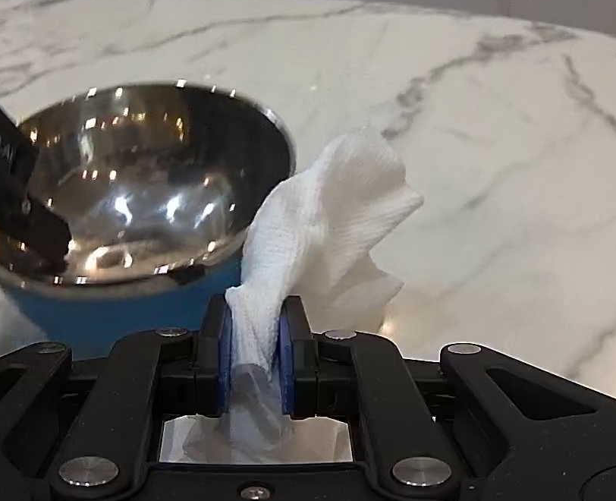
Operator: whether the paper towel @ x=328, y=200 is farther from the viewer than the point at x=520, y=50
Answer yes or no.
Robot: no
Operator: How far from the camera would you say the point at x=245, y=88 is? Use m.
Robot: I'd say 0.397m.
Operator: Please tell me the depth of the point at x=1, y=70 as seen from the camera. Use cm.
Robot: Roughly 42.8cm from the viewpoint.
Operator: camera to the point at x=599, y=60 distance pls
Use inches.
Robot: That's 18.0in.
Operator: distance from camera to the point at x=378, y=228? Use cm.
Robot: It's roughly 16.0cm from the lens.
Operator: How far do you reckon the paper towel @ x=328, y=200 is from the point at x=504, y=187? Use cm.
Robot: It comes to 19.6cm.
